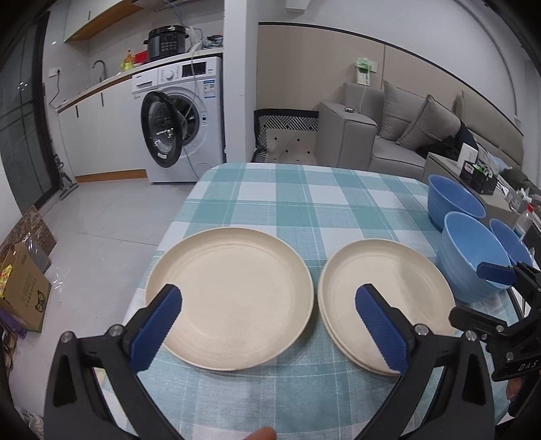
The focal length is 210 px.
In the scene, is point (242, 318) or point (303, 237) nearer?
point (242, 318)

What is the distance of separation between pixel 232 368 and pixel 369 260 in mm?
229

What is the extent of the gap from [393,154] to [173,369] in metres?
1.317

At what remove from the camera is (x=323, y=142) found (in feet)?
4.463

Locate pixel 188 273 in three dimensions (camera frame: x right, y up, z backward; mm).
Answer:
(-107, -64, -255)

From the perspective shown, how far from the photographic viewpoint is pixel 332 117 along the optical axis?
106.9cm

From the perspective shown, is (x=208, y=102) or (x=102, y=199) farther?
(x=102, y=199)

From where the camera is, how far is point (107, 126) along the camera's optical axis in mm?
1154

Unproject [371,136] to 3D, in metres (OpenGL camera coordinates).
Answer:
(0.516, 0.445, -0.887)

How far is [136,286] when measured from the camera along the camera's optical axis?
0.737 m

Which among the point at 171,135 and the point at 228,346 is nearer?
the point at 228,346

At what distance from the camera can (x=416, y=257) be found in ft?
0.833

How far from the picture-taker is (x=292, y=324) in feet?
0.665

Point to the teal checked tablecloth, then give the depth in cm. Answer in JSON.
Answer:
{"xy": [304, 203], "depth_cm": 40.4}

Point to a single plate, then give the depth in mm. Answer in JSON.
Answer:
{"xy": [230, 300], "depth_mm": 235}

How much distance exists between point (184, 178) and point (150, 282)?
1.262 m

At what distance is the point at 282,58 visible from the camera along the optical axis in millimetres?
1241

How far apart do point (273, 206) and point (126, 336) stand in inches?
13.75

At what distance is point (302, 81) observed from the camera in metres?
1.355
